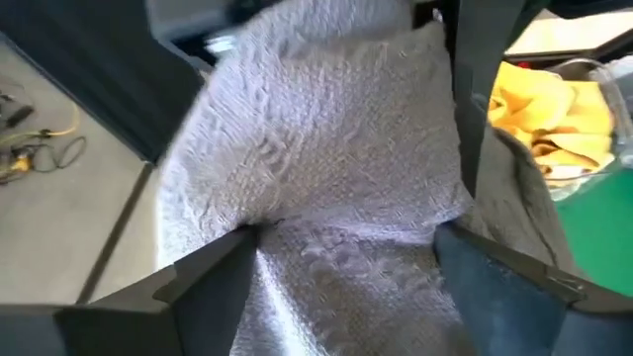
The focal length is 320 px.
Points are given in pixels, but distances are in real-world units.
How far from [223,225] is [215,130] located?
0.03 m

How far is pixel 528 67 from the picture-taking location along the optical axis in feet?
1.32

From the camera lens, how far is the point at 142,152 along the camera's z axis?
65.26 inches

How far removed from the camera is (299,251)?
0.10 meters

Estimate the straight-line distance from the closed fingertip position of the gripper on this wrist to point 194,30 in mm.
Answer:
100

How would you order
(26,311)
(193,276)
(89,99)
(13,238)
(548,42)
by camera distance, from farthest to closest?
(13,238) → (89,99) → (548,42) → (193,276) → (26,311)

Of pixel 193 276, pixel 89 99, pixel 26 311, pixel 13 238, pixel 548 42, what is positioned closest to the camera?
pixel 26 311

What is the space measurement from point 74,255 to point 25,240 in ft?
1.22

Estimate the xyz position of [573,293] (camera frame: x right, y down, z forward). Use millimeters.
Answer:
(49, 21, 61)

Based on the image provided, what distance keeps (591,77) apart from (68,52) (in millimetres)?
1637

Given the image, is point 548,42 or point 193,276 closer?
point 193,276

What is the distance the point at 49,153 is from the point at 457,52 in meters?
2.56

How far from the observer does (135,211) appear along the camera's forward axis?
63.49 inches

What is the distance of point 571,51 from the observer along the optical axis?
0.41 metres

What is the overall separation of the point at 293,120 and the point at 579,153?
0.38m

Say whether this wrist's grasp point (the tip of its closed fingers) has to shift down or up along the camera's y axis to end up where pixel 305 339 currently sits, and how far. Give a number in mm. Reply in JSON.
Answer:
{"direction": "down", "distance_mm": 28}

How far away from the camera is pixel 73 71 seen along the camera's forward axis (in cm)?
129.4

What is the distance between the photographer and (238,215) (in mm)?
97

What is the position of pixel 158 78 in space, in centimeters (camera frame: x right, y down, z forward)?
(-80.5, -51.4, 159.4)

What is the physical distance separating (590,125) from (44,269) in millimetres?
2110

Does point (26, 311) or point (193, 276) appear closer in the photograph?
point (26, 311)

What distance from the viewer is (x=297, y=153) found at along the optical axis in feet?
0.31

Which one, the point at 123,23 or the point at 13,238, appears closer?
the point at 123,23

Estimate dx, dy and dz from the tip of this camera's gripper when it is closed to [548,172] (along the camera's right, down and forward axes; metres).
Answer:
(0.248, -0.029, 0.247)

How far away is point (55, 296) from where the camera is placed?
1.47m

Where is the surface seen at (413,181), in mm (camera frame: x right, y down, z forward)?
(26, 0, 88)

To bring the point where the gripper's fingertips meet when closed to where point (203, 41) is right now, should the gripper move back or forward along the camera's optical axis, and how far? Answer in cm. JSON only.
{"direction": "forward", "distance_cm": 2.3}
